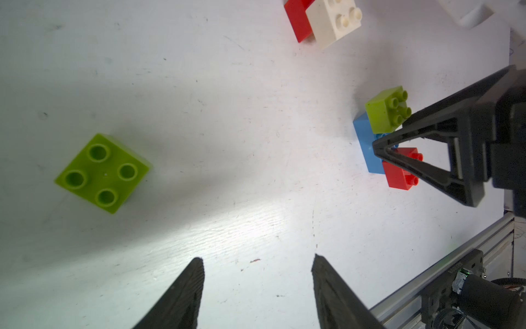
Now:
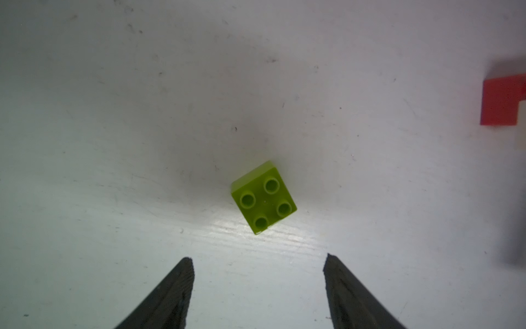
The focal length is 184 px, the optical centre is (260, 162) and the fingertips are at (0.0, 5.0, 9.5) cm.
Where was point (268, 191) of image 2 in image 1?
[95, 160]
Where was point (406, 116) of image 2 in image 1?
[233, 50]
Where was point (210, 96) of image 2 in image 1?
out of view
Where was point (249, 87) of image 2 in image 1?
[39, 63]
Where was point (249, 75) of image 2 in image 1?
[32, 49]
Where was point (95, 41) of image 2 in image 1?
out of view
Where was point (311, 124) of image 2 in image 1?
[140, 83]
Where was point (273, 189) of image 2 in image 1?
[103, 155]
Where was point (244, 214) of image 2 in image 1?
[80, 195]
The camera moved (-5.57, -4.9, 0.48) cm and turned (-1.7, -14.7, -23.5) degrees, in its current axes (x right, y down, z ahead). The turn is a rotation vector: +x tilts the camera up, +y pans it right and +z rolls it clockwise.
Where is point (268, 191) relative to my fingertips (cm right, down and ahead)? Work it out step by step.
Same point in image 1: (95, 160)
Lens distortion: small
Corrected for the turn = (95, 160) rotated by (1.7, 14.7, 23.5) degrees = (176, 108)
Parallax in x = 176 - 268 = -92 px
Pixels from centre = 176 - 260 = -84 px
Depth = (focal length * move right - pixels from centre * move ahead) / parallax = (184 * (-5.57) - (-84) * 0.48) / (-92) = (-1024.88 - (-40.32)) / (-92) = -984.56 / (-92) = 10.7 cm
Right of the camera = (x - centre x) * depth / focal length = (268 - 260) * 10.7 / 184 = 0.5 cm
Down from the camera = (y - centre y) * depth / focal length = (191 - 162) * 10.7 / 184 = 1.7 cm
Offset = (right, down, depth) - fingertips = (0.5, 1.7, 10.7) - (0.0, 5.0, 9.5) = (0.5, -3.3, 1.2) cm
Would closing now pinch that exact spot? no
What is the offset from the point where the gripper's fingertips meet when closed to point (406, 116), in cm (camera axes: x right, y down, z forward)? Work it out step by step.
Same point in image 1: (233, 50)
Lens distortion: small
Corrected for the turn = (233, 50) rotated by (1.7, 14.7, 23.5) degrees = (330, 47)
Parallax in x = 330 - 406 = -76 px
Pixels from centre = 330 - 260 = 70 px
Depth = (focal length * move right - pixels from centre * move ahead) / parallax = (184 * (-5.57) - 70 * 0.48) / (-76) = (-1024.88 - 33.6) / (-76) = -1058.48 / (-76) = 13.9 cm
Right of the camera ~ 11.0 cm
Down from the camera ~ -3.2 cm
Offset = (right, down, depth) - fingertips = (11.0, -3.2, 13.9) - (0.0, 5.0, 9.5) = (11.0, -8.2, 4.4) cm
Would closing now pinch that exact spot? no
